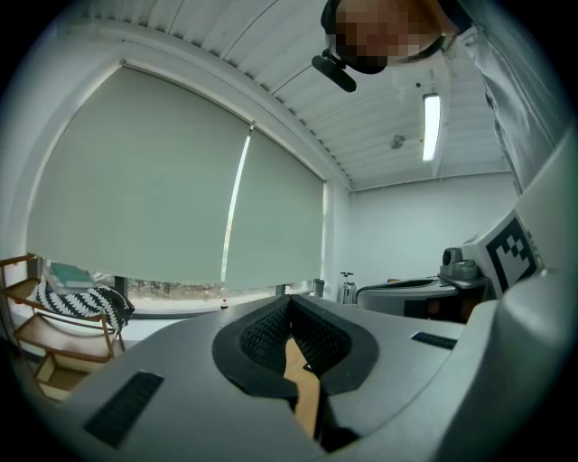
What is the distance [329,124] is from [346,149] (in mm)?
649

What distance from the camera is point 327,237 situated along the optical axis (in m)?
2.542

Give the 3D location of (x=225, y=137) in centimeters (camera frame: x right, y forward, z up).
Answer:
(-67.0, 121.2, 98.5)

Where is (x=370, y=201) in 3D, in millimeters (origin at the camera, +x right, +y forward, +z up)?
(2053, 3063, 706)

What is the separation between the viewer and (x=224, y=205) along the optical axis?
1.216 meters

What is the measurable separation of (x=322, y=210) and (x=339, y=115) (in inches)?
65.07

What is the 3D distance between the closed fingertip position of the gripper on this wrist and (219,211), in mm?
1266

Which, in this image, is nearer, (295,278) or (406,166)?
(295,278)

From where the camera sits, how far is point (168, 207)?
85.8 centimetres

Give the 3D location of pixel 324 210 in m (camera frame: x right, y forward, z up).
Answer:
(0.730, 2.673, 0.388)

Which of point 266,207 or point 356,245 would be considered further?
point 356,245

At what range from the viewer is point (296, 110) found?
1.540 metres

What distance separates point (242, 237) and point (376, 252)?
290.5 cm

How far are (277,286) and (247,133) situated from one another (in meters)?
2.009

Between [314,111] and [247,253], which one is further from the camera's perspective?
[314,111]

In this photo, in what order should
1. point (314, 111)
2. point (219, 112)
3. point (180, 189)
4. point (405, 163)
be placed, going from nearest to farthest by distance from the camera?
1. point (180, 189)
2. point (219, 112)
3. point (314, 111)
4. point (405, 163)

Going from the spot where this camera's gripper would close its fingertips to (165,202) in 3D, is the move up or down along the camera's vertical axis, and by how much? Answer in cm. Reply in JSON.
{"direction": "up", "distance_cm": 26.7}

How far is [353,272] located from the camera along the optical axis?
9.866ft

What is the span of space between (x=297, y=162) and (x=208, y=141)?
140.3cm

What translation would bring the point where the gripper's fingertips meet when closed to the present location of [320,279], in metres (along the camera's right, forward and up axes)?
(0.584, 2.310, -0.870)

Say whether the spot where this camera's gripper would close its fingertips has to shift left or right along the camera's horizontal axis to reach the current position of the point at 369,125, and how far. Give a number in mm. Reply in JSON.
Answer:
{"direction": "right", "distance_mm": 1224}

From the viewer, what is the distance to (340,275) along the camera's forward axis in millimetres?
2604

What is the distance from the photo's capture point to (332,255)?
2.409 metres

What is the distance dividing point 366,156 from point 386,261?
7.425 ft

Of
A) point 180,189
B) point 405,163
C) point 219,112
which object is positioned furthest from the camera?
point 405,163

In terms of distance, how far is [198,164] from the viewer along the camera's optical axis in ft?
3.367

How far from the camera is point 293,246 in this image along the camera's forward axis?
190.4 centimetres
